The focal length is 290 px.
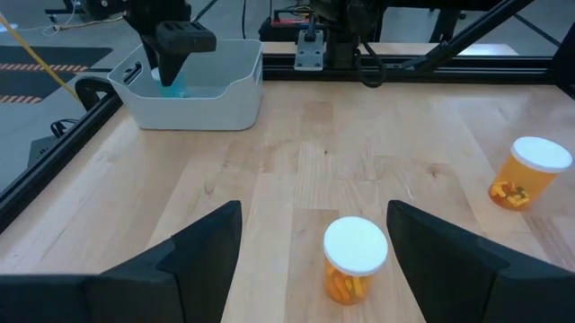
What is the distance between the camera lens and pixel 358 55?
496 mm

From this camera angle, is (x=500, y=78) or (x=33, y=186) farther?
(x=500, y=78)

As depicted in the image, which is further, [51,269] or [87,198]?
[87,198]

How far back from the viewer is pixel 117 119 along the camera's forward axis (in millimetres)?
445

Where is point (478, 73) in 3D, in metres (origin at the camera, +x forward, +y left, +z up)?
(0.484, -0.316, 0.153)

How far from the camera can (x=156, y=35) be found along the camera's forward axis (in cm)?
30.6

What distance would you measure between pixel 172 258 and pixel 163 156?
0.346m

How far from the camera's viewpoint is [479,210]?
30.1cm

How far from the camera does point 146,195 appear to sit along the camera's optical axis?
33.1 centimetres

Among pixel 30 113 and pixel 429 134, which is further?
pixel 30 113

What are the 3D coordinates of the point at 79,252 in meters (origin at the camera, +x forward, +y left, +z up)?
(0.279, 0.204, -0.086)

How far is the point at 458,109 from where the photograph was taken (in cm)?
43.6

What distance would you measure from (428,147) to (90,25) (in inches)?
164.29

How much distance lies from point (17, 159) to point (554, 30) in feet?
14.020

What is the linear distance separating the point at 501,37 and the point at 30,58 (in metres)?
4.312

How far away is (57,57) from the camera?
2.699 m

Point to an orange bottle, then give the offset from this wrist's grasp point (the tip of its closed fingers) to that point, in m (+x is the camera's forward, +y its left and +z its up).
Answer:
(353,260), offset (0.086, -0.033, -0.046)

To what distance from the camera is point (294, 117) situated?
1.429 feet
